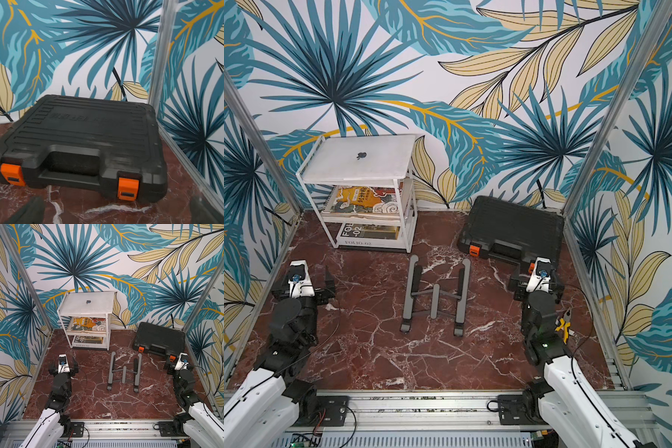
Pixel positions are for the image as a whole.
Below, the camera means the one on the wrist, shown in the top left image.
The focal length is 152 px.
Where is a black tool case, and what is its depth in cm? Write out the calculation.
Pixel: (85, 133)
Opposite edges: (4, 134), (163, 155)
Apparent size = sqrt((163 - 4)^2 + (155 - 134)^2) = 160 px
Physical size ≈ 35.1 cm
Distance = focal length * physical size / apparent size = 152 * 35.1 / 160 = 33.3 cm
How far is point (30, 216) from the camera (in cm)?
8.2
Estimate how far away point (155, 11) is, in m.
0.489
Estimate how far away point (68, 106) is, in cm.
44.8
